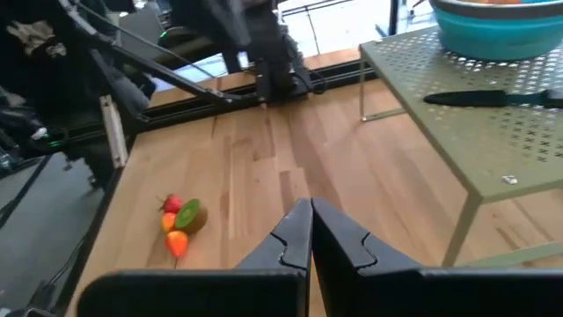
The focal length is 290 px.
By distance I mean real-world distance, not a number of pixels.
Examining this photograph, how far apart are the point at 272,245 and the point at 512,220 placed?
1.391 ft

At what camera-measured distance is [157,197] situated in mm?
505

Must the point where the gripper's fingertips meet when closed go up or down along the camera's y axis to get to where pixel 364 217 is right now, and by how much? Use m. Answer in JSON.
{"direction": "down", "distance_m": 0.067}

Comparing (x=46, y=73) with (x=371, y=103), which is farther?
(x=46, y=73)

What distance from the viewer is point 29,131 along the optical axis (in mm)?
639

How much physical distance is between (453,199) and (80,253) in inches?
22.60

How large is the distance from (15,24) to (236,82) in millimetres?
928

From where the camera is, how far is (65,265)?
438 millimetres

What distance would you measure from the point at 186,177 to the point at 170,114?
0.718ft

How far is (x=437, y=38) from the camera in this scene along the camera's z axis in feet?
1.299

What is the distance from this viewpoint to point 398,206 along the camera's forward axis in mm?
410

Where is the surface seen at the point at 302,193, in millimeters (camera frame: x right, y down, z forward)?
(24, 56, 457)

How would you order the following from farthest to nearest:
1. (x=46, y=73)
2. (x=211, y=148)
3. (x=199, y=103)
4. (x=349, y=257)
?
(x=46, y=73), (x=199, y=103), (x=211, y=148), (x=349, y=257)

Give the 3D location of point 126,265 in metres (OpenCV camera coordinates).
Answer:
(-0.238, 0.159, 0.417)

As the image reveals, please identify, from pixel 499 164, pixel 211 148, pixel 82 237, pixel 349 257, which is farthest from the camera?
pixel 211 148

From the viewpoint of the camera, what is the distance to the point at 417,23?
2.652m

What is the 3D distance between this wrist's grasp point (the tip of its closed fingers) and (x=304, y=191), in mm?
352

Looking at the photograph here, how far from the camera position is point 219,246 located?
1.356 feet

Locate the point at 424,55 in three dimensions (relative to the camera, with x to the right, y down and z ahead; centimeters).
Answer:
(19.2, -14.4, 39.5)

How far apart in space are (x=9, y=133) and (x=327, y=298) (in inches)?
32.65

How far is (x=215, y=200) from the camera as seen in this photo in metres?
0.478

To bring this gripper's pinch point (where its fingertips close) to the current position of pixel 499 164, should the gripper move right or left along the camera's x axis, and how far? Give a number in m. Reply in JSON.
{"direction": "right", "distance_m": 0.177}

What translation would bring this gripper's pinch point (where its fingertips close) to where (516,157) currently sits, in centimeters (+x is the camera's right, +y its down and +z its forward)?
(19.4, -1.9, 14.1)

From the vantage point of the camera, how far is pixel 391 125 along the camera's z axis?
533mm

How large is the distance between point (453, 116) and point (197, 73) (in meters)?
0.696

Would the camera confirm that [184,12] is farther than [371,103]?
No

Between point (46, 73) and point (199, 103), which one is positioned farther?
point (46, 73)
